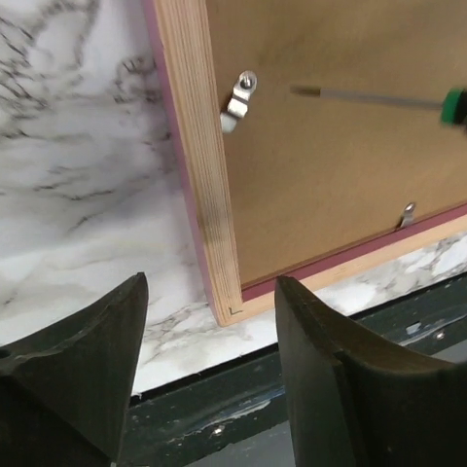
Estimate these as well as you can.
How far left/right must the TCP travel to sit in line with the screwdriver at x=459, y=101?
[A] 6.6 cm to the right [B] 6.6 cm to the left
[A] 6.6 cm to the right
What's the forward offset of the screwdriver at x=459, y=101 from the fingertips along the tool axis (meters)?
0.009 m.
